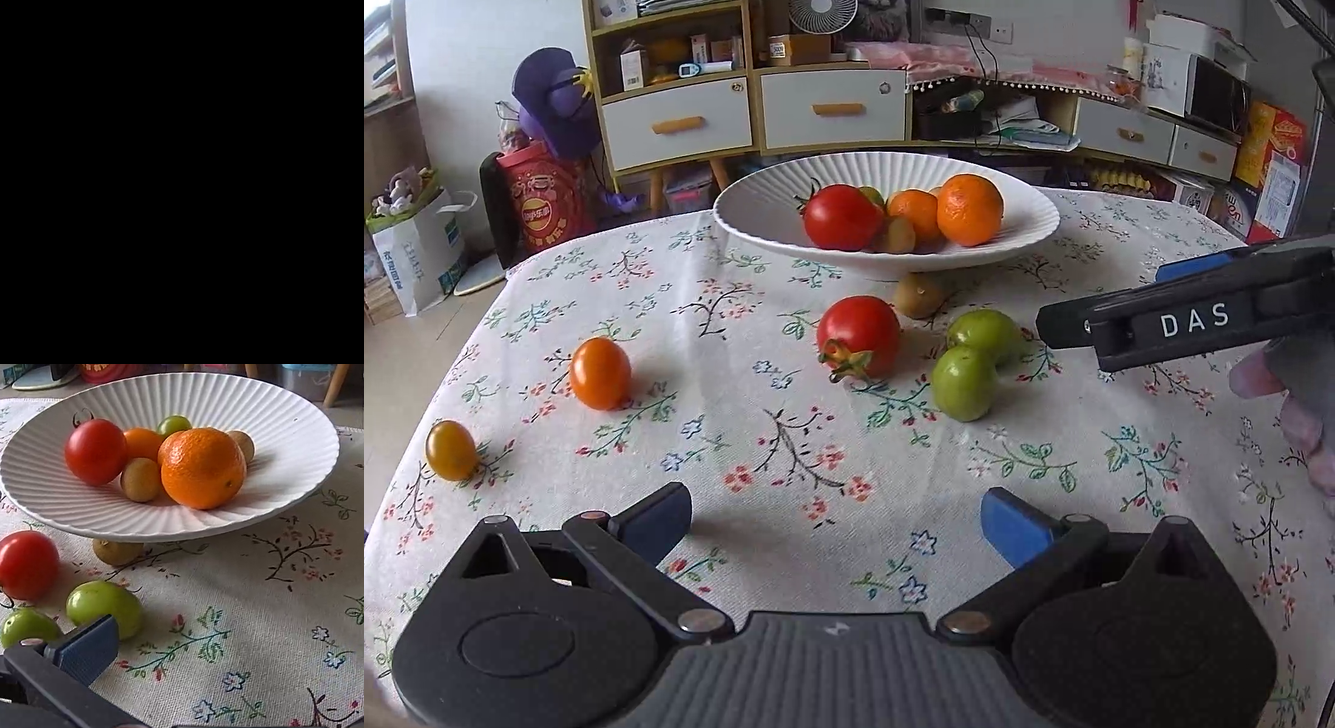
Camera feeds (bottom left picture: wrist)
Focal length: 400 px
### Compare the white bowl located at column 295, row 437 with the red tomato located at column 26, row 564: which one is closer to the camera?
The red tomato.

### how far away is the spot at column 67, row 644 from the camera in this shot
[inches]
About 3.8 inches.

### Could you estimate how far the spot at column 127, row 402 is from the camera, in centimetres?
About 29.2 centimetres.

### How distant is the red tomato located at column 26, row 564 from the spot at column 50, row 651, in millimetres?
About 102 millimetres.

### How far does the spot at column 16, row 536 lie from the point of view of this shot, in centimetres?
About 18.9 centimetres.

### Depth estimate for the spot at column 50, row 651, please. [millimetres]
About 93 millimetres.

